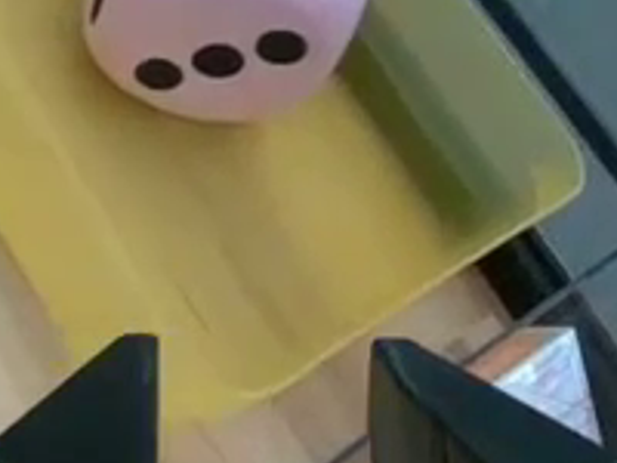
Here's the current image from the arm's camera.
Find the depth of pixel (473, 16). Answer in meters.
Around 0.375 m

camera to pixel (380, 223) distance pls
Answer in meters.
Around 0.395 m

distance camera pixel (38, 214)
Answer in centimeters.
Around 28.3 cm

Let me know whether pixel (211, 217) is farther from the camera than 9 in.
Yes

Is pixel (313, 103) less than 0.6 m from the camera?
Yes

